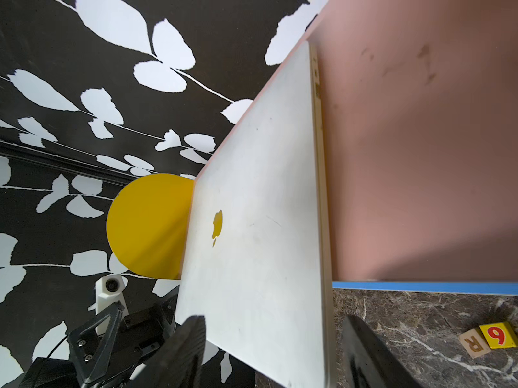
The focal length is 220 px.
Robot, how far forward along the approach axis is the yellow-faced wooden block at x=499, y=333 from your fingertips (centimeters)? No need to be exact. Looks like 14 cm.
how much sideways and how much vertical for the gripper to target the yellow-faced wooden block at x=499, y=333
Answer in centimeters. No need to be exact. 33 cm right and 21 cm down.
